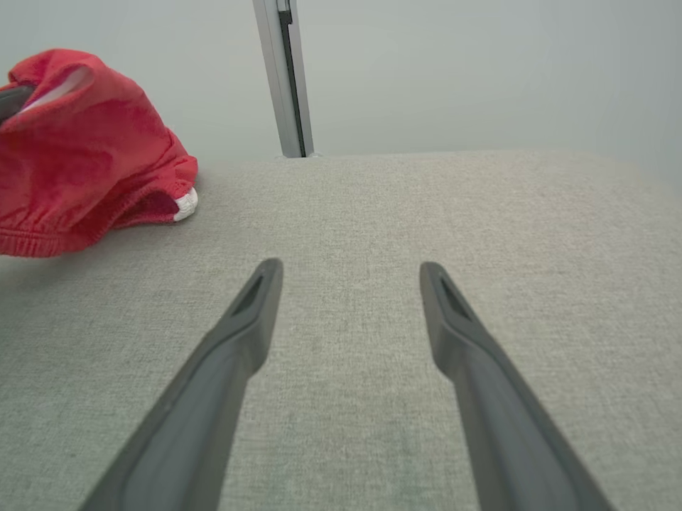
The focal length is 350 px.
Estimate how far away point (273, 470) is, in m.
0.142
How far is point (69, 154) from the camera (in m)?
0.205
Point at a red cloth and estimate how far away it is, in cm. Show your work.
Position in the image: (81, 171)
Edges: (35, 55), (93, 243)
Size in the image = √((93 - 35)² + (243 - 55)²) = 197 px
Physical size ≈ 12.3 cm
Depth = focal length · physical size / size in the image = 350 · 12.3 / 197 = 21.9 cm
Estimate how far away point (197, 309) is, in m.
0.206
